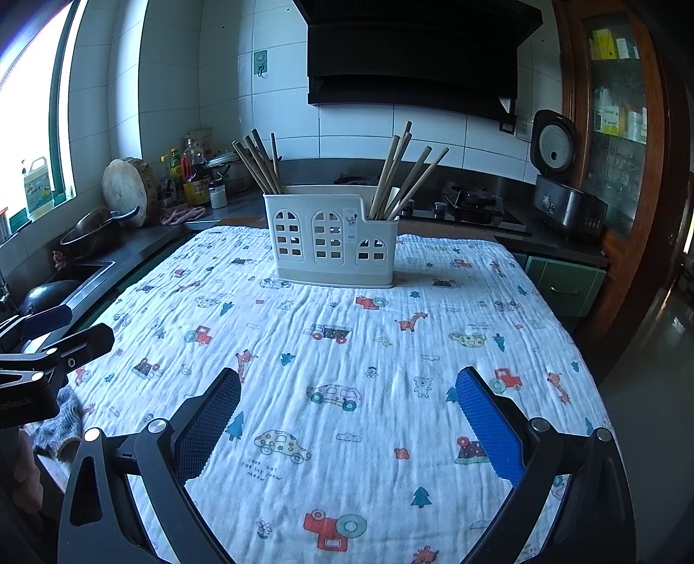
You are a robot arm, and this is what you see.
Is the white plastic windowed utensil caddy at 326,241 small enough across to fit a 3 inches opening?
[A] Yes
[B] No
[B] No
